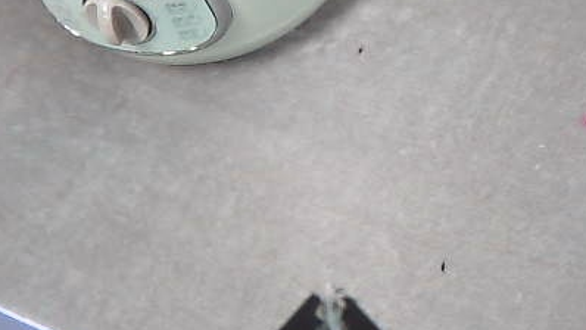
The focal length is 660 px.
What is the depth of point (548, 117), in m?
0.427
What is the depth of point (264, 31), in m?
0.434
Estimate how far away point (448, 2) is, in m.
0.470
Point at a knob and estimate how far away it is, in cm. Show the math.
Position in the image: (122, 24)
Opposite edges: (87, 19), (149, 19)
Apparent span = 149 - 87 = 62 px
True span ≈ 3.9 cm
Distance from the camera = focal length * true span / apparent span = 660 * 3.9 / 62 = 41.5 cm
